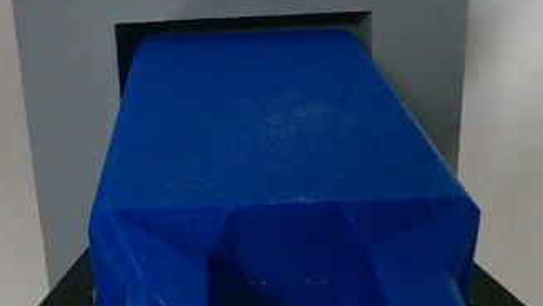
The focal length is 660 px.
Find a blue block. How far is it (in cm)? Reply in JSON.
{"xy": [283, 230], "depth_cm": 7.2}
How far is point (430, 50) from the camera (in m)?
0.131
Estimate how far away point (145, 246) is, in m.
0.070
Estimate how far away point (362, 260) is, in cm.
7.2
